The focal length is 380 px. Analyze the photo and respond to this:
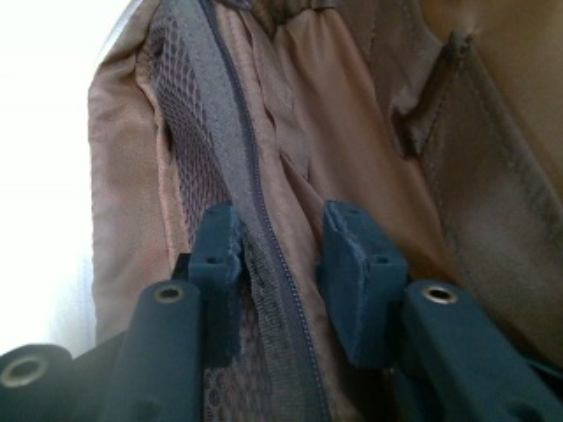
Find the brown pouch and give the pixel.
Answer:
(366, 113)

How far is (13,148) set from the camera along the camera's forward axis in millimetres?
159

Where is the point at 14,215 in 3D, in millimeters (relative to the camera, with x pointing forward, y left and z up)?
(145, 108, -2)

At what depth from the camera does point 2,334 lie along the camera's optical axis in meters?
0.126

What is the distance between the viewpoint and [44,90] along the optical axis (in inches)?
6.89

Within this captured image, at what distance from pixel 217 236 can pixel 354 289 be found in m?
0.030

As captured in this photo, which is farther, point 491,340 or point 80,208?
point 80,208

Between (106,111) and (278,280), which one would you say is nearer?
(278,280)

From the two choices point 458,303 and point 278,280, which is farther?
point 278,280

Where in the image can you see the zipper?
(263, 203)

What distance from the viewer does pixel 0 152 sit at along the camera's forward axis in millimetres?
159

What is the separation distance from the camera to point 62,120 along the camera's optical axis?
0.167 m

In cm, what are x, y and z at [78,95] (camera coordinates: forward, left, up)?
(17.3, 9.7, 5.5)

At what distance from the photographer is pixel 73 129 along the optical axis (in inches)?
6.48

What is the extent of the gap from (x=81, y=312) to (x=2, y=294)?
0.035 meters

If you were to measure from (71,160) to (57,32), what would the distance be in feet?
0.287

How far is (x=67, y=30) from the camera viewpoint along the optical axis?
194 millimetres

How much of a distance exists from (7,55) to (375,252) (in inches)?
8.41

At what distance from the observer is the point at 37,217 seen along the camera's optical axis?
5.73 inches
